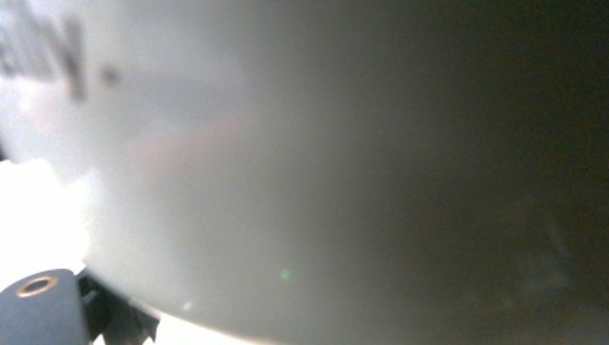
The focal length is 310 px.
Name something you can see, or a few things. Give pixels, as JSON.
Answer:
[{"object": "blurred pale curved wall", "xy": [287, 173]}]

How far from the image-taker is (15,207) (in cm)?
38.0
